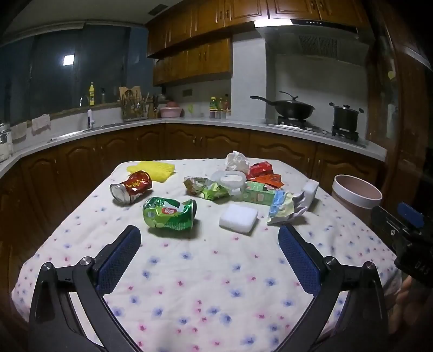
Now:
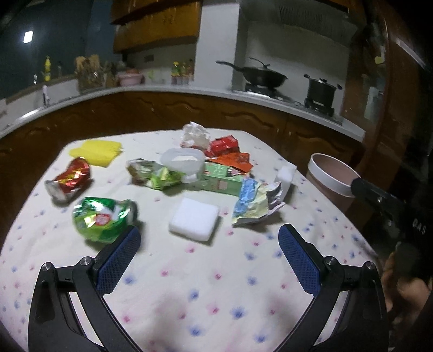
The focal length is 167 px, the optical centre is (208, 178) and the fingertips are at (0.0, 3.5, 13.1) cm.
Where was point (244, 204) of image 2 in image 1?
[276, 207]
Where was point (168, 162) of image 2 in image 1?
[217, 179]
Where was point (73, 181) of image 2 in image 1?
[136, 187]
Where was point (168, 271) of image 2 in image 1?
[218, 251]
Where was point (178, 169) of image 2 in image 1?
[226, 184]
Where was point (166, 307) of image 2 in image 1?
[214, 275]
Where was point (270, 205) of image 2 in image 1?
[296, 208]
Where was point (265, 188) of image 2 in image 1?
[292, 195]
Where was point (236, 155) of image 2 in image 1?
[270, 176]
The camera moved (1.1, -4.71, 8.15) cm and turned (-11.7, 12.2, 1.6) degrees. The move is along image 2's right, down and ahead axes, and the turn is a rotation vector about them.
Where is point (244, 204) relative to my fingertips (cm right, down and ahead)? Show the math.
In image 1: (276, 207)
Lens distortion: small
Without the rotation = (276, 207) rotated by (11.7, -12.2, -1.6) degrees = (237, 171)
Parallax in y = 171 − 204 = -33 px
Pixels from centre = 171 − 178 = -7 px
Depth = (focal length × move down − pixels from centre × move ahead) ÷ parallax = (167 × (-4.71) − (-7) × 8.15) ÷ (-33) = (-786.57 − (-57.05)) ÷ (-33) = -729.52 ÷ (-33) = 22.1 cm
Right of the camera ≈ 4.9 cm
Down from the camera ≈ 3.6 cm
From the fingertips = (right, down, depth) − fingertips = (4.9, 3.6, 22.1) − (0.0, 3.5, 13.1) = (4.9, 0.1, 9.0) cm
Between the fingers? no
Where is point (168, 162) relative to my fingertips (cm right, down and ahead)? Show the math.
In image 1: (217, 179)
Lens distortion: small
Without the rotation = (217, 179) rotated by (11.7, -12.2, -1.6) degrees = (180, 144)
Parallax in y = 144 − 162 = -18 px
Pixels from centre = 144 − 178 = -34 px
Depth = (focal length × move down − pixels from centre × move ahead) ÷ parallax = (167 × (-4.71) − (-34) × 8.15) ÷ (-18) = (-786.57 − (-277.1)) ÷ (-18) = -509.47 ÷ (-18) = 28.3 cm
Right of the camera = (x − centre x) × depth ÷ focal length = (168 − 208) × 28.3 ÷ 167 = -6.8 cm
Down from the camera = (y − centre y) × depth ÷ focal length = (162 − 178) × 28.3 ÷ 167 = -2.7 cm
From the fingertips = (right, down, depth) − fingertips = (-6.8, -2.7, 28.3) − (0.0, 3.5, 13.1) = (-6.8, -6.2, 15.2) cm
Between the fingers? no
